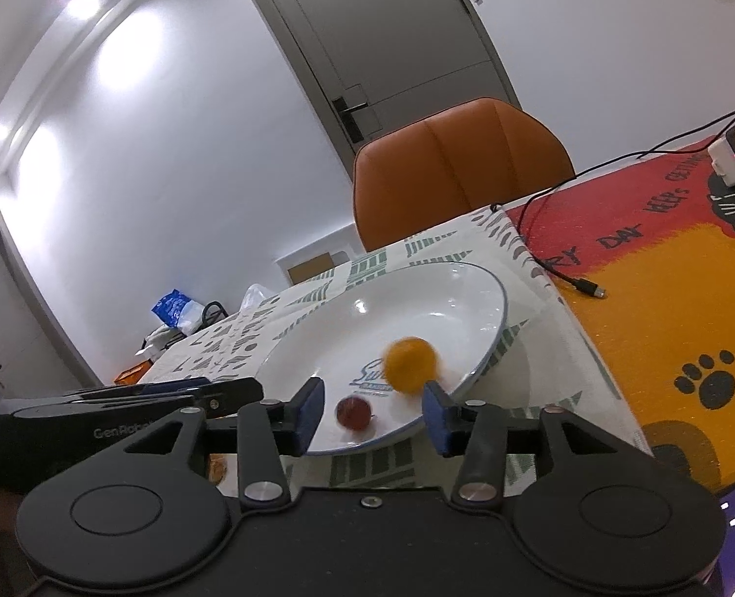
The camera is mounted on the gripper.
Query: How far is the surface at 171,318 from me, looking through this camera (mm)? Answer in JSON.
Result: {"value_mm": 1871}
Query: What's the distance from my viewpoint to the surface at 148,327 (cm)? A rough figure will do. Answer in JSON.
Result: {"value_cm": 217}
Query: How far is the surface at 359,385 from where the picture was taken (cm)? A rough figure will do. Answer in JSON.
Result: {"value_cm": 28}
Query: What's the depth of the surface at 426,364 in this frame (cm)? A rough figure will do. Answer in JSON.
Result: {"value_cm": 23}
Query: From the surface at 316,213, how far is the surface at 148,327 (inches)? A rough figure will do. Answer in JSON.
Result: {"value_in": 57}
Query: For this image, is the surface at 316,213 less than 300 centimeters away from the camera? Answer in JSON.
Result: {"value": true}
